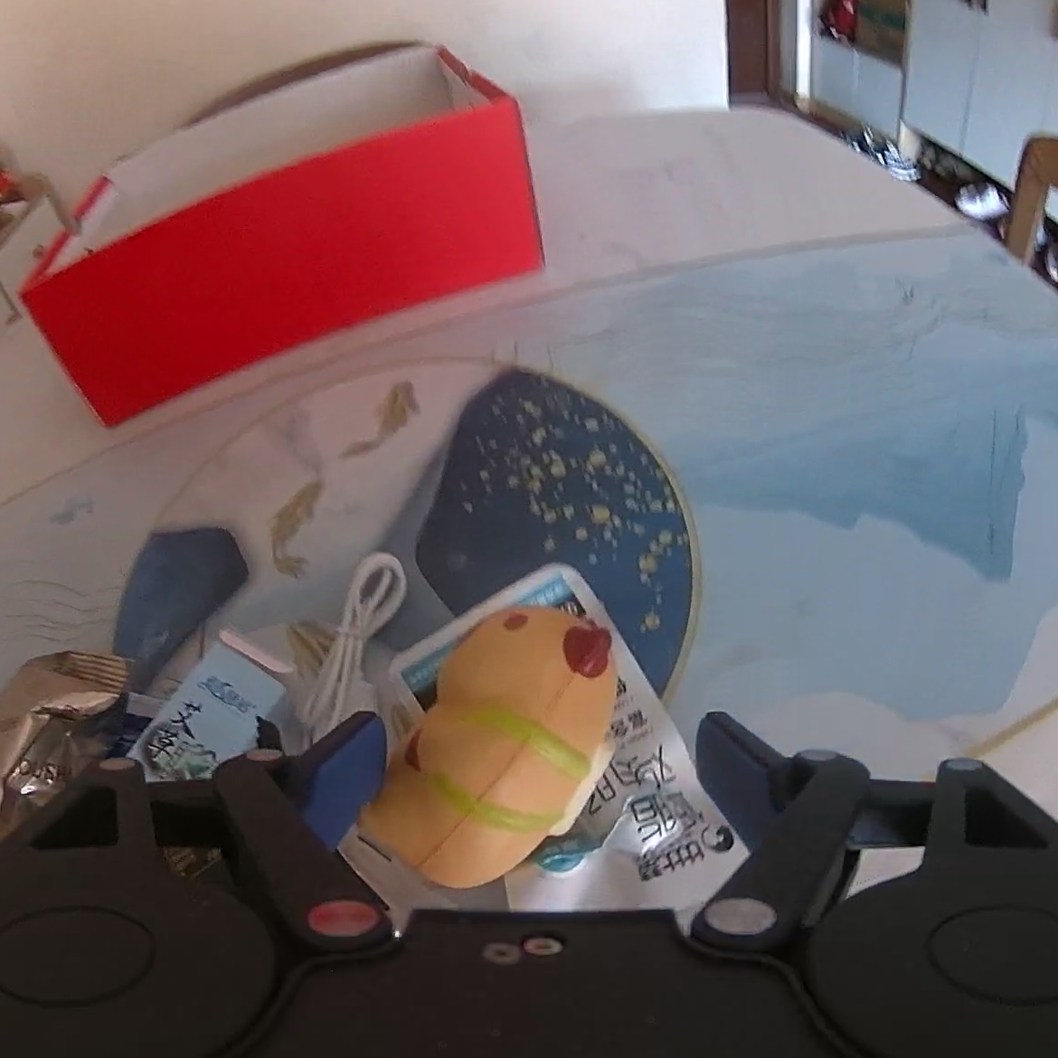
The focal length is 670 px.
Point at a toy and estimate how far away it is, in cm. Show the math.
Location: (495, 763)
Opposite edges: (433, 708), (581, 789)
Apparent size = sqrt((581 - 433)**2 + (789 - 708)**2) = 169 px
Real size ~ 3.9 cm
Distance from the camera = focal length * real size / apparent size = 670 * 3.9 / 169 = 15.5 cm
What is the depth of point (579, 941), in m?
0.06
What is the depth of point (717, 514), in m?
0.25
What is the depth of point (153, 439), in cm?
32.4
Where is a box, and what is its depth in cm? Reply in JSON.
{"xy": [370, 188], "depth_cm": 28.4}
